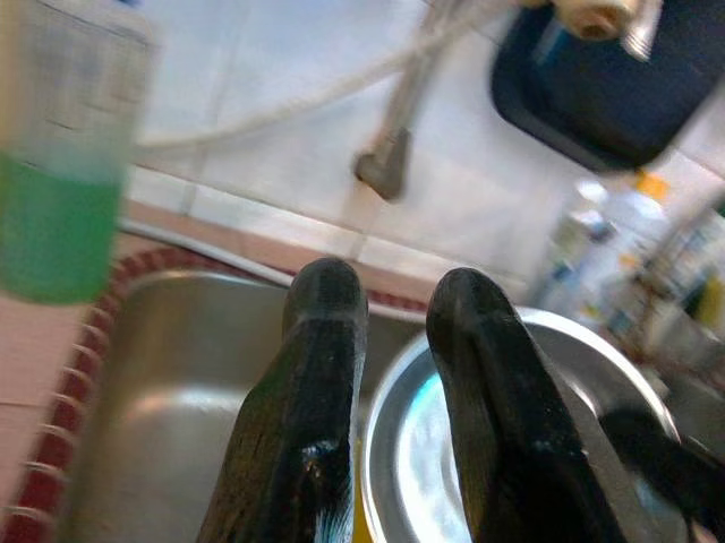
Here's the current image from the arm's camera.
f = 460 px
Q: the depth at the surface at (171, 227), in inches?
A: Approx. 16.3 in.
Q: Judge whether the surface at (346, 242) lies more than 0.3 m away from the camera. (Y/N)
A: Y.
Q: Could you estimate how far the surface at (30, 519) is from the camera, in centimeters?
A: Approx. 17.2 cm.
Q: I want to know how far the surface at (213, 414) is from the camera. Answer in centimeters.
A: Approx. 43.6 cm.
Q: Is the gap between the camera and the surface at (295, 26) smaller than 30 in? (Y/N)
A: Y.
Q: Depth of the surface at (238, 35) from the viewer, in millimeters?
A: Approx. 387 mm.
